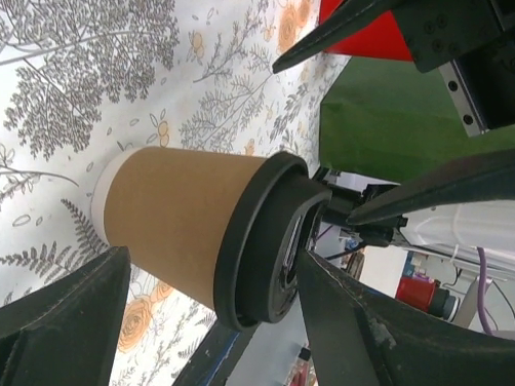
1. Find: distance between gripper tips and the cup near <216, 225>. I need it in centimeters.
1.9 centimetres
